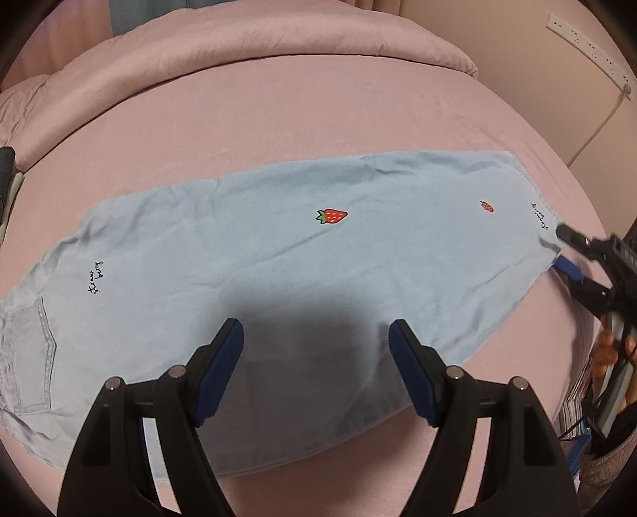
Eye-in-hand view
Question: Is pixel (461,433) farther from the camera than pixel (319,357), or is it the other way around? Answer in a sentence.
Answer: In terms of distance to the camera, between pixel (461,433) and pixel (319,357) the larger belongs to pixel (319,357).

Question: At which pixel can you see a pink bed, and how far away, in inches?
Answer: (319,111), 9in

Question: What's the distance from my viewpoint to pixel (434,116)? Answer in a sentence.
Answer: The camera depth at pixel (434,116) is 10in.

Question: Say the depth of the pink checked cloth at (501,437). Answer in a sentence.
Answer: I don't see the pink checked cloth anywhere in the frame.

